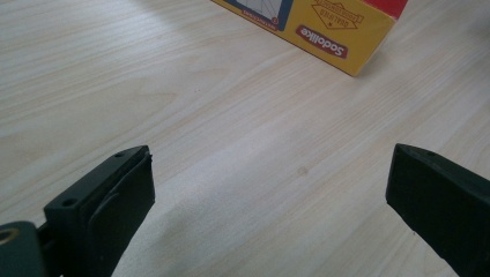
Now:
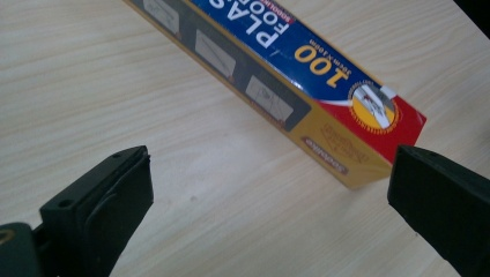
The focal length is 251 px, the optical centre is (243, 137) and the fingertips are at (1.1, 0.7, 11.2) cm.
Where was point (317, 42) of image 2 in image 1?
out of view
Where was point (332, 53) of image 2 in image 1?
out of view
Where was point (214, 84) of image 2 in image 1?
[206, 3]
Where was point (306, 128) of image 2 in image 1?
[299, 13]
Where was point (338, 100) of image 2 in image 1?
out of view
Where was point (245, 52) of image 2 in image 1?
out of view
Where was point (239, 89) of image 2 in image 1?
[229, 1]
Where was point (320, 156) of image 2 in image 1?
[318, 44]
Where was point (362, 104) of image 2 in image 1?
out of view
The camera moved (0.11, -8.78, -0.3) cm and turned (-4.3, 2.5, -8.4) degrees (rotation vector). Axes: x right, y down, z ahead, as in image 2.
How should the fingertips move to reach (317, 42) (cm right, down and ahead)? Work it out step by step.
In image 1: out of view, so can't triangulate
Estimated depth ≈ 16.5 cm
Right of the camera ≈ 4.9 cm
Down from the camera ≈ -6.4 cm
From the fingertips = (right, down, depth) - fingertips = (4.9, -6.4, 16.5) - (1.1, 0.7, 11.2) = (3.8, -7.1, 5.3) cm
Between the fingers? no
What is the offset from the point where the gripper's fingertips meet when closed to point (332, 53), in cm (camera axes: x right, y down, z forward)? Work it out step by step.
In image 1: out of view, so can't triangulate
Estimated depth ≈ 16.4 cm
Right of the camera = (x - centre x) × depth / focal length = (332 - 243) × 16.4 / 251 = 5.8 cm
Down from the camera = (y - centre y) × depth / focal length = (53 - 137) × 16.4 / 251 = -5.5 cm
From the fingertips = (right, down, depth) - fingertips = (5.8, -5.5, 16.4) - (1.1, 0.7, 11.2) = (4.7, -6.2, 5.2) cm
Between the fingers? no
